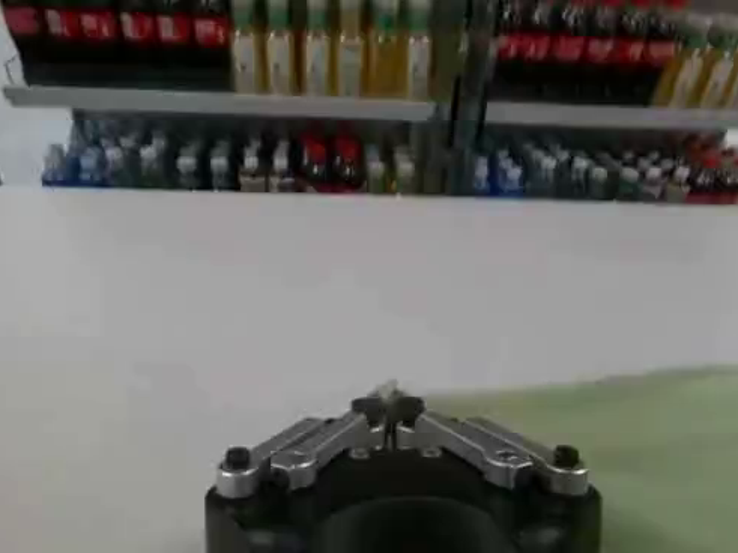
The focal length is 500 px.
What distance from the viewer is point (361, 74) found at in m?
1.063

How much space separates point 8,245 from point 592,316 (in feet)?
1.270

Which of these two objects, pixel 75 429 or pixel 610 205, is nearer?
pixel 75 429

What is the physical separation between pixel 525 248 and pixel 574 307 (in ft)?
0.249

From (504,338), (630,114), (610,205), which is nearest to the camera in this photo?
(504,338)

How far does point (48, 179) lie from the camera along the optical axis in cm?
106.0

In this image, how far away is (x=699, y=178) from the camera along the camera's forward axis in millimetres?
1255

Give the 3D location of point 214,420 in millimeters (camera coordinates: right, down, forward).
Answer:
(-69, 64, 217)

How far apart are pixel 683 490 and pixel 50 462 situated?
25.6 centimetres

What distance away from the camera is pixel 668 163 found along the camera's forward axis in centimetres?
130.2

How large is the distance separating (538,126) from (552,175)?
25.2 cm

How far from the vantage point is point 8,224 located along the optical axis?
0.355 metres

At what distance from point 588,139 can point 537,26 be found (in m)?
0.440

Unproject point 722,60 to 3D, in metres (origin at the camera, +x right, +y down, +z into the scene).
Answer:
(0.785, -0.479, 1.122)

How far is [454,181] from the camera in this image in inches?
44.04

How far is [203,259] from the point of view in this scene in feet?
1.091

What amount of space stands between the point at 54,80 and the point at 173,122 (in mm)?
299

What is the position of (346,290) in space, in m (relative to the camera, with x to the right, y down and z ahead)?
(-0.014, 0.009, 0.313)

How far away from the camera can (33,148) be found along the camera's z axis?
154.7 centimetres

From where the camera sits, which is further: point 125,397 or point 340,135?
point 340,135

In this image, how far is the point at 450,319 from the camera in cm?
29.6

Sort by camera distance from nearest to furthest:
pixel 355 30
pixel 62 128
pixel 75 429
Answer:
pixel 75 429 < pixel 355 30 < pixel 62 128
